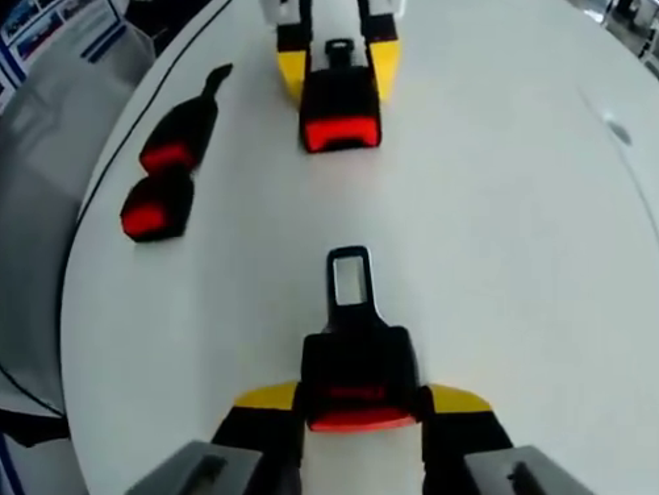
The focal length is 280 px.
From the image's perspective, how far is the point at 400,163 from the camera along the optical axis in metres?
0.164

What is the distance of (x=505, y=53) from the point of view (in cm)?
20.6

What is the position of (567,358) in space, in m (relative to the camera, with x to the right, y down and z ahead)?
(0.135, 0.062, 0.105)

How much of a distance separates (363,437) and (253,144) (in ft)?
0.657

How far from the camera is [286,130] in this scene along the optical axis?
190 millimetres

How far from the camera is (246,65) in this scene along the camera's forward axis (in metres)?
0.243

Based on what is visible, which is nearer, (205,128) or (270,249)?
(270,249)

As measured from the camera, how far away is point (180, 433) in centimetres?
12.4

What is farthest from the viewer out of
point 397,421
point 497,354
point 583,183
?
point 583,183

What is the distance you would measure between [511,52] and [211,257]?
0.366m

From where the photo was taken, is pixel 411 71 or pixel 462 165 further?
pixel 411 71

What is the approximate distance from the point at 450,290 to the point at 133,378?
0.694 ft

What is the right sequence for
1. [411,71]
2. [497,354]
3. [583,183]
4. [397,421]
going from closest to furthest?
1. [397,421]
2. [497,354]
3. [583,183]
4. [411,71]

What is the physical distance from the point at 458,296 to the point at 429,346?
3.0 centimetres

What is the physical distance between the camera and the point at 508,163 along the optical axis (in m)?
0.154

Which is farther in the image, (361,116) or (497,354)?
(361,116)

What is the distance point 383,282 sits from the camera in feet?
0.459

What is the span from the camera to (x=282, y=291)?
0.147 metres

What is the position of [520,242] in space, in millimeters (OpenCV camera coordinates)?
(111, -4, 135)

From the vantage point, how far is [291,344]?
136mm

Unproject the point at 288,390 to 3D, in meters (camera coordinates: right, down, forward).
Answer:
(-0.016, 0.053, 0.094)

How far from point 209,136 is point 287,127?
6.5cm

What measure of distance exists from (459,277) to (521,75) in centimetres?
23.5
